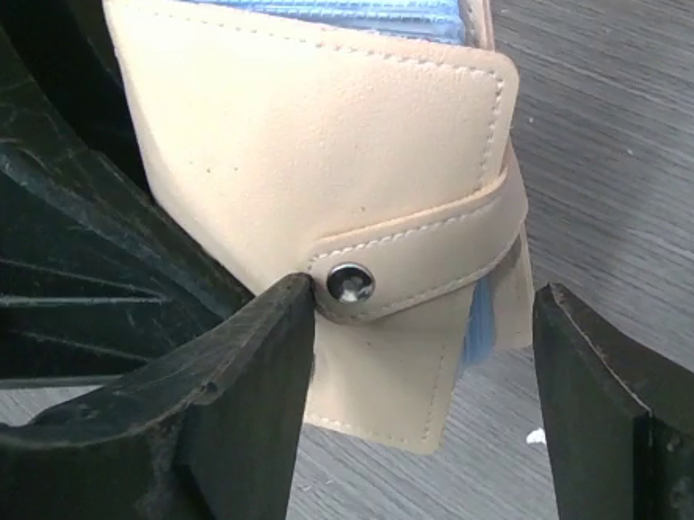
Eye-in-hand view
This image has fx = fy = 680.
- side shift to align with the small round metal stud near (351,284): 15 mm left
